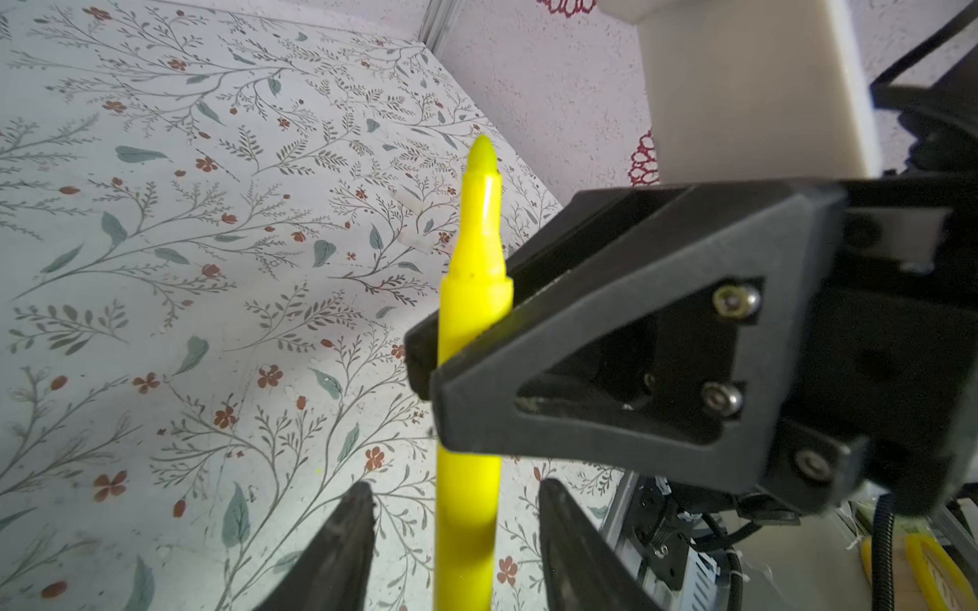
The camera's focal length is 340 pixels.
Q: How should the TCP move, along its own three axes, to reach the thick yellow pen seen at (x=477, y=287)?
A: right: 0.5 centimeters; up: 5.5 centimeters; forward: 1.1 centimeters
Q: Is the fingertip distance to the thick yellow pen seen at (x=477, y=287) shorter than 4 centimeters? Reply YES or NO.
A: NO
